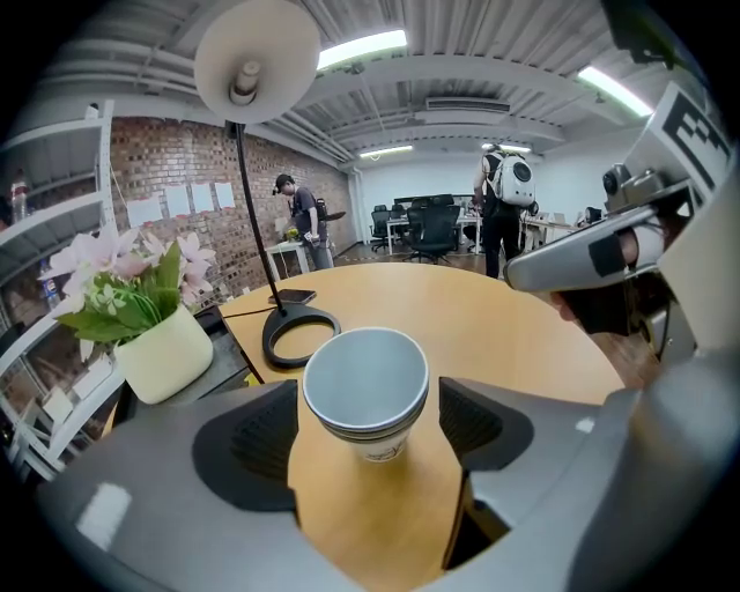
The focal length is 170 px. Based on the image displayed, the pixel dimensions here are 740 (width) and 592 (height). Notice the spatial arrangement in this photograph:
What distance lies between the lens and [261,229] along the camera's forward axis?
1.960m

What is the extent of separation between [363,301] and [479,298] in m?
0.268

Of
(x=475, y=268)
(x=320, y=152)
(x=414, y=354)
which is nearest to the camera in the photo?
(x=414, y=354)

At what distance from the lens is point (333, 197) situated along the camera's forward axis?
393.1 centimetres

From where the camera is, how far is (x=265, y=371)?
0.233m

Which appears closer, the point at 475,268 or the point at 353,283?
the point at 353,283

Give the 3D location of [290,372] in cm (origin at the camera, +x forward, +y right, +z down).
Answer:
(23.0, -11.3, 11.4)

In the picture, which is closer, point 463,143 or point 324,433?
point 324,433

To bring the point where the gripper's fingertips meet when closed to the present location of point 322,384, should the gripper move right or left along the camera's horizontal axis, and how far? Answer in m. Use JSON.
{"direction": "left", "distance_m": 0.039}

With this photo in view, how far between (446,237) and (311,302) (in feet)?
7.161

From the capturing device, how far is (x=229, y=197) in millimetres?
1451

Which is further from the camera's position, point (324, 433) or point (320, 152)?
point (320, 152)

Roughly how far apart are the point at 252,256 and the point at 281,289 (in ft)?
5.847

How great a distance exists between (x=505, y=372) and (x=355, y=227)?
18.271 feet

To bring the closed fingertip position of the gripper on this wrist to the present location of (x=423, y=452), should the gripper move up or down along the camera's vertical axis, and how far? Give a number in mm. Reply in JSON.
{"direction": "down", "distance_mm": 92}

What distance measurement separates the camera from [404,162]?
395.0 cm

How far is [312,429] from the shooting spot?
0.155 m

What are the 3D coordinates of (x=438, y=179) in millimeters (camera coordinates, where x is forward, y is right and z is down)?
(3955, 1872, -3073)

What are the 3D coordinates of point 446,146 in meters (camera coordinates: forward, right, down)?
(3.384, 1.985, -3.772)

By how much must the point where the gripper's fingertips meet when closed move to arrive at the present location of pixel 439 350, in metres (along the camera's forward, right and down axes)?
(0.129, 0.097, 0.029)

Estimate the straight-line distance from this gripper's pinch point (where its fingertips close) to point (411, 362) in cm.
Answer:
2.2

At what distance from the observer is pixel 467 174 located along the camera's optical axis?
3.669 m

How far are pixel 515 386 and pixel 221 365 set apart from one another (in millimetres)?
355

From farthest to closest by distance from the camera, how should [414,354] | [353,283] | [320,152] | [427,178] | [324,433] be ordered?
1. [427,178]
2. [320,152]
3. [353,283]
4. [324,433]
5. [414,354]

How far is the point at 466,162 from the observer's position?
3.531 m

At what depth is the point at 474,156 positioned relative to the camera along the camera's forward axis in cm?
338.6

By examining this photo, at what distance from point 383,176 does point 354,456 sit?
539.2 cm
